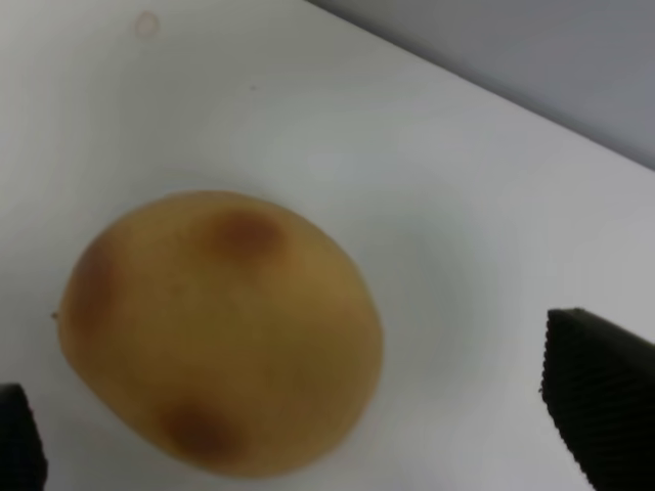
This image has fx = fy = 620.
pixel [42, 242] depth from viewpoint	164 millimetres.
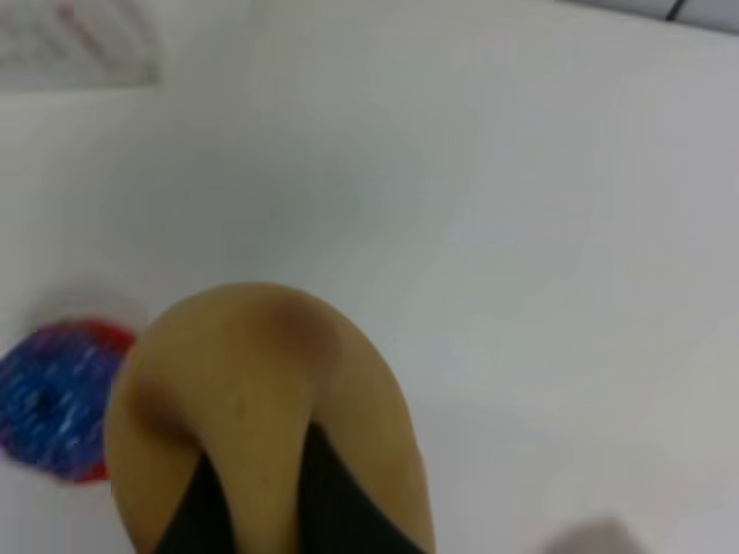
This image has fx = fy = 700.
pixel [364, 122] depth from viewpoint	326 millimetres.
